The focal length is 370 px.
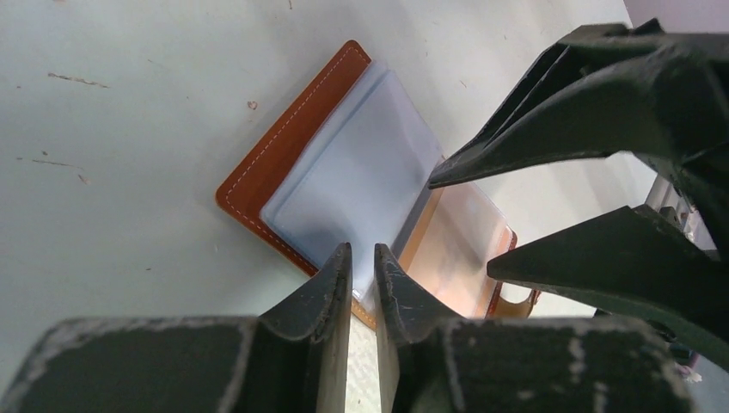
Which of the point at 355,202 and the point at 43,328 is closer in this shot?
the point at 43,328

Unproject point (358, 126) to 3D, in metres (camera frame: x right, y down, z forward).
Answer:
(-0.004, -0.037, 0.166)

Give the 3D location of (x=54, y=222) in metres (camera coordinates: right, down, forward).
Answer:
(-0.094, 0.004, 0.110)

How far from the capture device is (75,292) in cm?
11.1

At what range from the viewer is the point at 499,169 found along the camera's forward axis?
13.9cm

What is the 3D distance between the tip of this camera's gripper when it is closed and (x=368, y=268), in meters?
0.018

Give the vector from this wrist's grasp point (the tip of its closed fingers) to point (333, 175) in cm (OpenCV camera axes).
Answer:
(-1.2, -3.2, 0.7)

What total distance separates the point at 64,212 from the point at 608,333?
0.458 ft

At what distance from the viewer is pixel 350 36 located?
190 millimetres

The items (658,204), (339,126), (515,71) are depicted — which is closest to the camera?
(339,126)

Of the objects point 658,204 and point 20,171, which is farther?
point 658,204

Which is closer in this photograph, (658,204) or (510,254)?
(510,254)

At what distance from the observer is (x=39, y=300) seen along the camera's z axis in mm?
106

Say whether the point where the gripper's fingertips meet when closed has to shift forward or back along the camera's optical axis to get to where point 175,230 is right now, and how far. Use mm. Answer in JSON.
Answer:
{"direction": "back", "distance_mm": 20}

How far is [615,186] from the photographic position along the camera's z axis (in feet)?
1.166

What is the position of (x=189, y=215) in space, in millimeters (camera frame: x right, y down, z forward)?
(-64, 3, 133)

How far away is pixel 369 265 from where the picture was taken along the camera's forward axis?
166 millimetres

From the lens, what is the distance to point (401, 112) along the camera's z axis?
0.602ft

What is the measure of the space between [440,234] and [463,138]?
73 mm

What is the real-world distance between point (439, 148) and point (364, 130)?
0.058 meters

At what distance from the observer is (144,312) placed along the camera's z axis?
12.0 centimetres

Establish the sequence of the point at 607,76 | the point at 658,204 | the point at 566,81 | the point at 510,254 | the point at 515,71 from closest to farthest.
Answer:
the point at 607,76
the point at 566,81
the point at 510,254
the point at 515,71
the point at 658,204

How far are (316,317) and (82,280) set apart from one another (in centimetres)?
8.4

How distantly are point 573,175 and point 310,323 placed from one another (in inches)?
11.99

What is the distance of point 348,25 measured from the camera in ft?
0.624

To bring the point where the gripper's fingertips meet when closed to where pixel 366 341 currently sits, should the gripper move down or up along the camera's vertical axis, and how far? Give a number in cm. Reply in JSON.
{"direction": "down", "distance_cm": 4.3}
